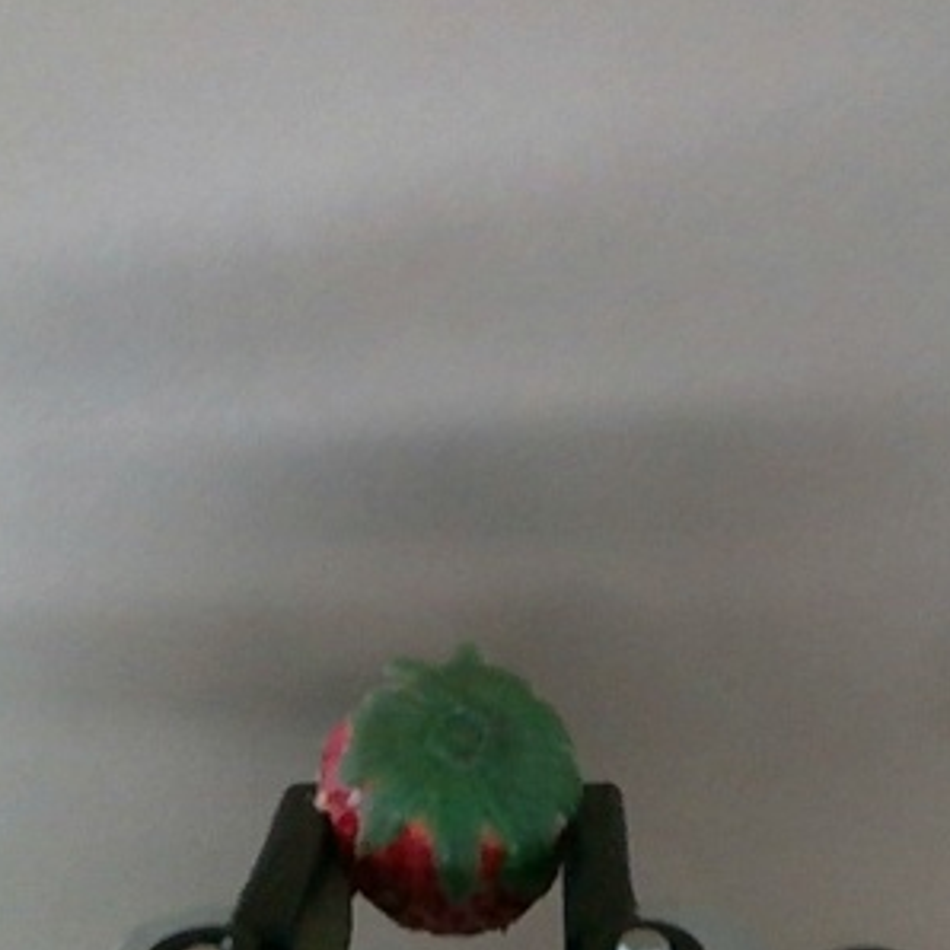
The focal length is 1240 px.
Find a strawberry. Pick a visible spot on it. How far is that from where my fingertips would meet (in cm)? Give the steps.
Where the fingertips would meet: at (452, 849), depth ≈ 16.4 cm
Strawberry: at (441, 795), depth ≈ 14.2 cm
Forward = object depth - fingertip depth = 14.2 - 16.4 = -2.2 cm
Right of the fingertips ≈ 0.0 cm
Down from the fingertips ≈ -1.4 cm
Straight-line distance = sqrt(forward^2 + right^2 + down^2) = sqrt((-2.2)^2 + 0.0^2 + (-1.4)^2) = 2.6 cm
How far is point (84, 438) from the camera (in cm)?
35.6
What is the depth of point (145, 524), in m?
0.349
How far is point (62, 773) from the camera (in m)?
0.369
